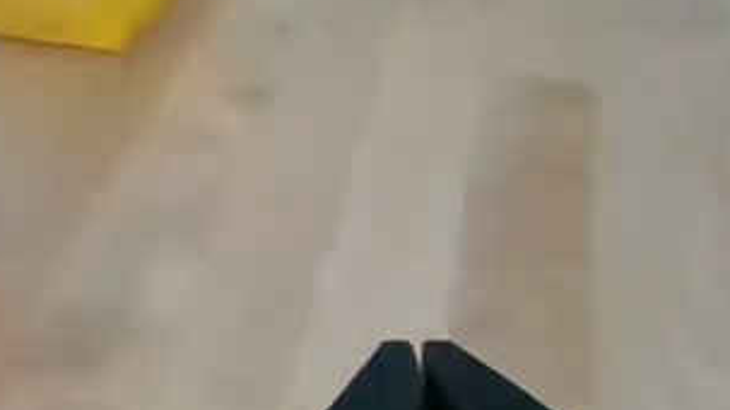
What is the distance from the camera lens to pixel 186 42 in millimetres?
377

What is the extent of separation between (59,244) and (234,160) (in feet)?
0.25

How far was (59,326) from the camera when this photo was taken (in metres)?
0.26

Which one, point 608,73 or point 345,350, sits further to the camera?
point 608,73

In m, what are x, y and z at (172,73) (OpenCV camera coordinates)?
(-0.090, -0.060, 0.360)

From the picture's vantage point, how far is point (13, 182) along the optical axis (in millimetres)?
310

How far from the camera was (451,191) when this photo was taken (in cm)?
30.6

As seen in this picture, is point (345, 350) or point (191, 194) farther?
point (191, 194)

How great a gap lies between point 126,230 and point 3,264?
4.5 centimetres

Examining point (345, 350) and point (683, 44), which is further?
point (683, 44)

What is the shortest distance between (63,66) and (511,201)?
8.55 inches

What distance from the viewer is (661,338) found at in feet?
0.85

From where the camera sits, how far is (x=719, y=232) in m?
0.29

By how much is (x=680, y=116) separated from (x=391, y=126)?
123 millimetres

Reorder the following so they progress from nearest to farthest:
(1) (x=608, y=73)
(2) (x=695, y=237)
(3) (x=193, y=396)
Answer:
(3) (x=193, y=396) → (2) (x=695, y=237) → (1) (x=608, y=73)

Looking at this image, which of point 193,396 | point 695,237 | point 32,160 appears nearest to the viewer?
point 193,396

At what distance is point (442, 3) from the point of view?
15.72 inches

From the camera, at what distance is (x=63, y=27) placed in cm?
36.2

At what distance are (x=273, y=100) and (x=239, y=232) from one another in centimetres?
8.0

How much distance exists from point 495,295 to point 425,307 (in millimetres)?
25

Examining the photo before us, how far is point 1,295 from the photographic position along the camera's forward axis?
0.27m

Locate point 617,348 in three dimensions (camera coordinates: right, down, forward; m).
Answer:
(0.082, 0.047, 0.256)

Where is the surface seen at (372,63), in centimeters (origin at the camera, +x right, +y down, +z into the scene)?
(0.3, -6.5, 36.5)
